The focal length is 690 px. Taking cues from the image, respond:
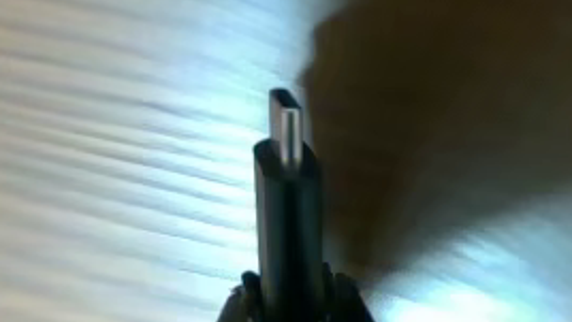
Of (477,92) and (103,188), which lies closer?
(477,92)

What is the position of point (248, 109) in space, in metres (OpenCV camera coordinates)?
(-0.005, -0.007, 0.090)

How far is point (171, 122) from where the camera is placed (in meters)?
0.095

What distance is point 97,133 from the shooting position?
9.9 centimetres

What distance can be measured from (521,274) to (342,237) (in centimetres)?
2.4

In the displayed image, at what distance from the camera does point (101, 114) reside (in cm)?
9.7

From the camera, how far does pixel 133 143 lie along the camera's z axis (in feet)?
0.322

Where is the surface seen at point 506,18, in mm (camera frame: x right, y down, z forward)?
(24, -16, 75)

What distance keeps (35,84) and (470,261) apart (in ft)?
0.213

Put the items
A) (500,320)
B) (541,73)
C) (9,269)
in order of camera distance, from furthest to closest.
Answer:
(9,269), (500,320), (541,73)

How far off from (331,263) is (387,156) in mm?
20

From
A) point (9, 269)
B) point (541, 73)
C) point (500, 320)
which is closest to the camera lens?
point (541, 73)

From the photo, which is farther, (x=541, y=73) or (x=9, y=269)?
(x=9, y=269)

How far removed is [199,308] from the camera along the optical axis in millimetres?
113

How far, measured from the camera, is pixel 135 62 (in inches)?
3.57

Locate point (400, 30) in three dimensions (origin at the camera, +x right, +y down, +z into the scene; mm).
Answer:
(13, -15, 79)

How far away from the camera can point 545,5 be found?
0.073 m

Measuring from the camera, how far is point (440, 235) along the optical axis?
9.3cm

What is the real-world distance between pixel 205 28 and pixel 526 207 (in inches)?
1.80

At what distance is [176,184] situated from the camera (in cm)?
10.0

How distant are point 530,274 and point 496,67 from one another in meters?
0.030

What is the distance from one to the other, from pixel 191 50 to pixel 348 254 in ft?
0.119

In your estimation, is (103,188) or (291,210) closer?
(291,210)
